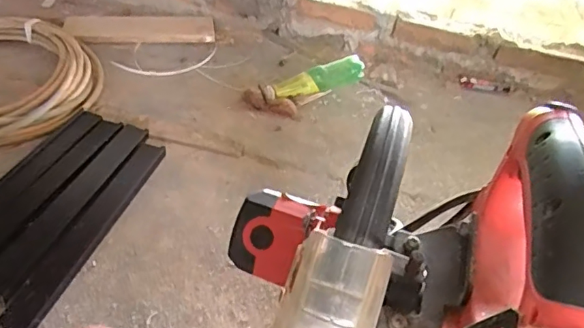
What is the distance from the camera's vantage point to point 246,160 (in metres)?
0.931

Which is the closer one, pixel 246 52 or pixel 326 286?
pixel 326 286

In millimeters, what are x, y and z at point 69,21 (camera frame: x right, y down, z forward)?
(-523, -336, 1162)

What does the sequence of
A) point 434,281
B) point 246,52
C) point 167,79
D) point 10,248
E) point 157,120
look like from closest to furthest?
point 434,281
point 10,248
point 157,120
point 167,79
point 246,52

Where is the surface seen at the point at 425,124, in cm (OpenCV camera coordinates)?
(26.2, -7.9, 105.7)

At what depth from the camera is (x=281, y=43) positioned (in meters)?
1.242

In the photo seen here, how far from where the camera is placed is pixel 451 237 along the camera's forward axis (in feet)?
1.262

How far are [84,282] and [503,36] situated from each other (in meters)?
0.964

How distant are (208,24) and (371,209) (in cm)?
104.5

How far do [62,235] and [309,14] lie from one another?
78.3 centimetres

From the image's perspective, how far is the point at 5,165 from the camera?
2.663 ft

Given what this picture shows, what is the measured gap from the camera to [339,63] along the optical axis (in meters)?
1.067

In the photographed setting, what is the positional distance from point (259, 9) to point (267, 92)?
30.9 centimetres

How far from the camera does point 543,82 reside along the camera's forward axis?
1.161 m

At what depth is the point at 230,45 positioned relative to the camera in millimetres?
1203

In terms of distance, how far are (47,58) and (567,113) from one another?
3.334ft

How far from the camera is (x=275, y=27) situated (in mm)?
1262

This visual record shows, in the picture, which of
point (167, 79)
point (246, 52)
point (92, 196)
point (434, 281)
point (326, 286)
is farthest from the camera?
point (246, 52)

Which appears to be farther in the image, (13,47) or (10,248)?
(13,47)

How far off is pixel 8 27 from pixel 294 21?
650mm

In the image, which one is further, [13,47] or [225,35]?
[225,35]

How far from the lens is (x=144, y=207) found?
80.4cm

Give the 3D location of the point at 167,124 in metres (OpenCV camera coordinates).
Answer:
(-0.234, -0.073, 0.953)
